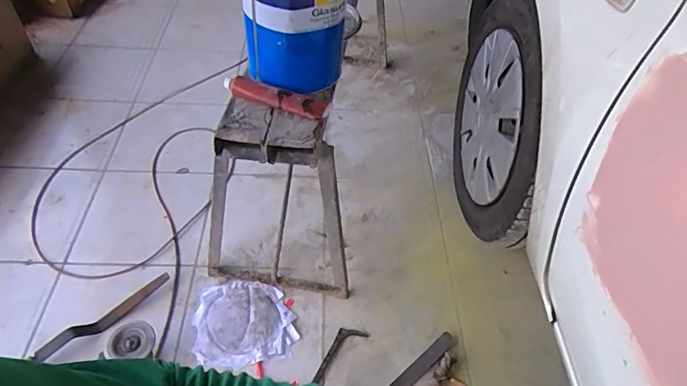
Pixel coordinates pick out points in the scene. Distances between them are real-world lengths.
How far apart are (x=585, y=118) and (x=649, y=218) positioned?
0.564 feet

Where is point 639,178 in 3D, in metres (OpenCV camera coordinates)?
(0.324, -0.015, 0.522)

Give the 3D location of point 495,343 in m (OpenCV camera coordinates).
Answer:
(0.333, 0.332, 1.020)

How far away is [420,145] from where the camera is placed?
148.8 cm

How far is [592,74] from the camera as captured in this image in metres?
0.614

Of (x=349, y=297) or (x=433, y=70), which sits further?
(x=433, y=70)

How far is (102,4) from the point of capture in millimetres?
2299

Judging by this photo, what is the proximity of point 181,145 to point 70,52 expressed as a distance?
85.2 centimetres

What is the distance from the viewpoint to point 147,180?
1.366 metres

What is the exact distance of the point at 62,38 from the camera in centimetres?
198.2

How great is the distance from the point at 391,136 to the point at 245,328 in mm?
806

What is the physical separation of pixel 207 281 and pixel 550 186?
76.0 centimetres

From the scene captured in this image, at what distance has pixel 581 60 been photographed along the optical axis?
0.634 metres

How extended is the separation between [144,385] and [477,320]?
87.2 cm

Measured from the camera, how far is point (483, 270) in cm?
114.8

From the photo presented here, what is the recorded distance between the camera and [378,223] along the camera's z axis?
4.126 feet

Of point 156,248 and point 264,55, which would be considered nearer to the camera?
point 264,55

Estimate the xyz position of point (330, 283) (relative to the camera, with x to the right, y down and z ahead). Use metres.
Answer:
(-0.032, 0.217, 1.107)

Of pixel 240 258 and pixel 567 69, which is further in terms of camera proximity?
pixel 240 258

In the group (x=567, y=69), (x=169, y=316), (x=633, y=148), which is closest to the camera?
(x=633, y=148)

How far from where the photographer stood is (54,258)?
1.129m

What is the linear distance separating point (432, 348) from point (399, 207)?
427 mm

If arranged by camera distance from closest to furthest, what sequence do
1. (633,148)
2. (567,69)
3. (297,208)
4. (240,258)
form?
(633,148), (567,69), (240,258), (297,208)
